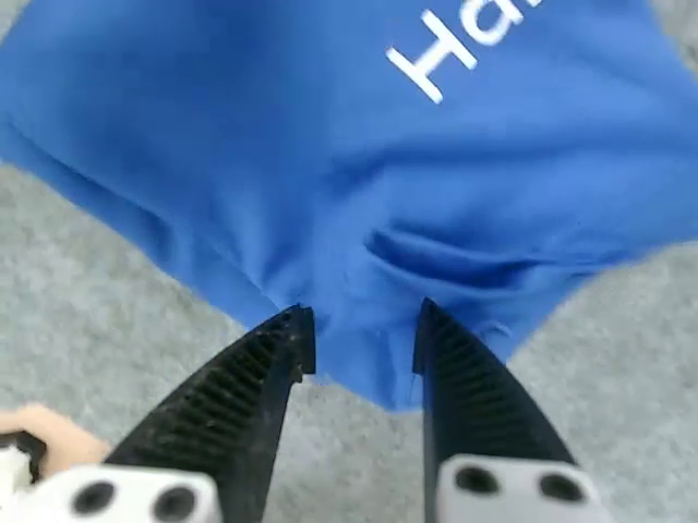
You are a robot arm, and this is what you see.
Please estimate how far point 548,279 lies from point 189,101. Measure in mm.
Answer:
Approx. 133 millimeters.
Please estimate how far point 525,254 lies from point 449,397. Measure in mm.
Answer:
Approx. 87 millimeters.
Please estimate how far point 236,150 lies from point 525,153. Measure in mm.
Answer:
Approx. 94 millimeters.
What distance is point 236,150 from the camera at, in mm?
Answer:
Approx. 163 millimeters.
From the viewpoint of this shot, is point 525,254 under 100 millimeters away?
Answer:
No.
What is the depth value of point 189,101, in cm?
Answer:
Approx. 15.7 centimeters.
